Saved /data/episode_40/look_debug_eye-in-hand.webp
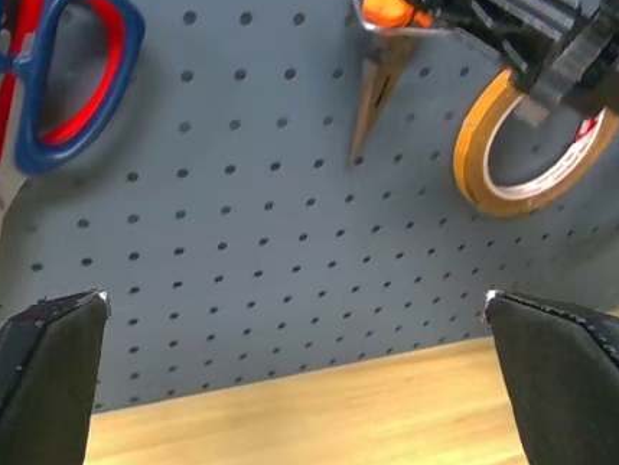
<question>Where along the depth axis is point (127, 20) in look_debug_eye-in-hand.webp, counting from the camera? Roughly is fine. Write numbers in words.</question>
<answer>twenty centimetres</answer>
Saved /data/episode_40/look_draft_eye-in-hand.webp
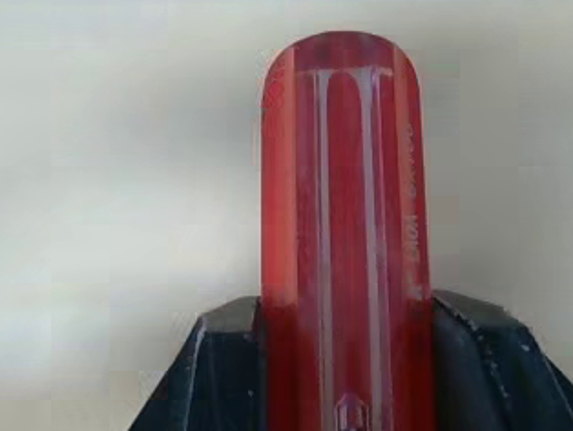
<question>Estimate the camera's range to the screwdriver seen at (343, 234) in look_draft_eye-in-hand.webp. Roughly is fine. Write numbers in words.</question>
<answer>nine centimetres</answer>
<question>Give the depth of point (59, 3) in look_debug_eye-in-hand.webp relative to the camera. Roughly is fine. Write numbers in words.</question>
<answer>eighteen centimetres</answer>
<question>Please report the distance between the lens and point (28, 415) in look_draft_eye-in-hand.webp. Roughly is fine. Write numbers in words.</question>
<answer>thirteen centimetres</answer>
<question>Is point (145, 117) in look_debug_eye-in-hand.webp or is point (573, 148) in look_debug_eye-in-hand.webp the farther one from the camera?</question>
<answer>point (573, 148) in look_debug_eye-in-hand.webp</answer>
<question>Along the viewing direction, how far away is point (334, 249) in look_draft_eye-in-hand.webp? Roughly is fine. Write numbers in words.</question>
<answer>nine centimetres</answer>
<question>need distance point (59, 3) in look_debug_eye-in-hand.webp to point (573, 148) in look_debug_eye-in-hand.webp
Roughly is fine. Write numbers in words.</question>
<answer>thirty centimetres</answer>
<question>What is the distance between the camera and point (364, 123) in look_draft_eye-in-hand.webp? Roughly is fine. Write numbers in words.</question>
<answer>ten centimetres</answer>
